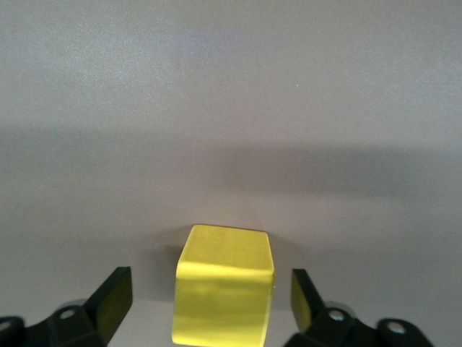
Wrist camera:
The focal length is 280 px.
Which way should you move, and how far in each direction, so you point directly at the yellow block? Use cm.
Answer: Adjust 0.7cm right and 1.4cm up.
